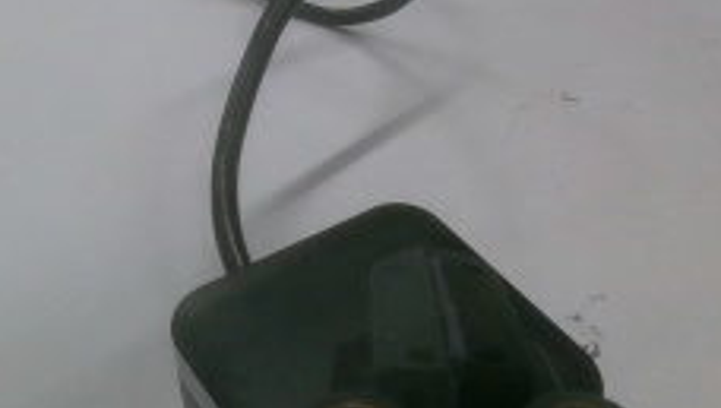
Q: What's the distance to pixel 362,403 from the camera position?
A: 72 mm
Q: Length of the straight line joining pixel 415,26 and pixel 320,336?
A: 226 mm
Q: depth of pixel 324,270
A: 126 mm
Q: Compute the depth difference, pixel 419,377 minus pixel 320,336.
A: -37 mm
